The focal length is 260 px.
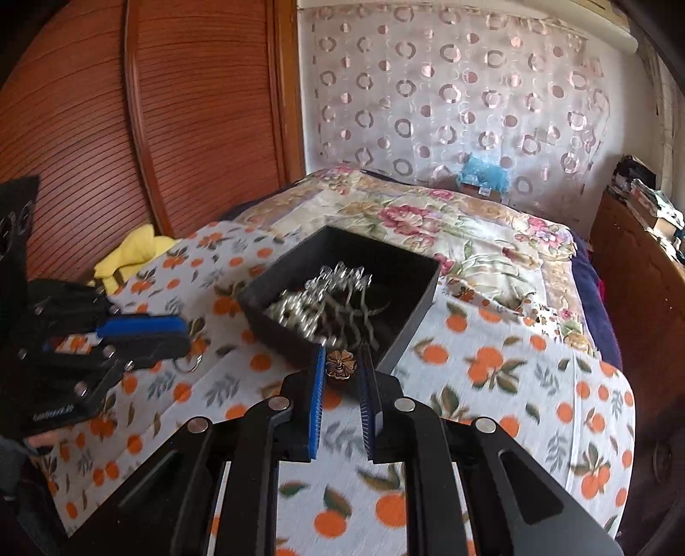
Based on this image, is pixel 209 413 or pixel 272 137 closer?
pixel 209 413

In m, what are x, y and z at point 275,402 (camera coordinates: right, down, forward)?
(-0.021, 0.037, 0.077)

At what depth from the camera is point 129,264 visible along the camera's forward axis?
524mm

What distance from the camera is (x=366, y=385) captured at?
9.1 centimetres

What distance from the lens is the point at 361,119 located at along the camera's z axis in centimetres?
175.8

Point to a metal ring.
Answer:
[188, 365]

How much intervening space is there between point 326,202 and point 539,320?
0.939m

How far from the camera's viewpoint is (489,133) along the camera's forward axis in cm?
140.5

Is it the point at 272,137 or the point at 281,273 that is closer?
the point at 281,273

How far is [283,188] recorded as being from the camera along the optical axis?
1256 mm

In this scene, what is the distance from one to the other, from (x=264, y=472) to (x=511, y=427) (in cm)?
19.8

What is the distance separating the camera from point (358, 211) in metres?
1.077

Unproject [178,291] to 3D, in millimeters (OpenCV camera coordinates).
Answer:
(-210, 4, 295)

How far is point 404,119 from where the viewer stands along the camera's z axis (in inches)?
63.68

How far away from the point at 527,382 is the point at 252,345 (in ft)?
0.843

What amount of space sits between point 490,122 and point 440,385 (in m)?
1.940

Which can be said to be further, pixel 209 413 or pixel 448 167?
pixel 448 167

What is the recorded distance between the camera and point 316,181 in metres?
1.259
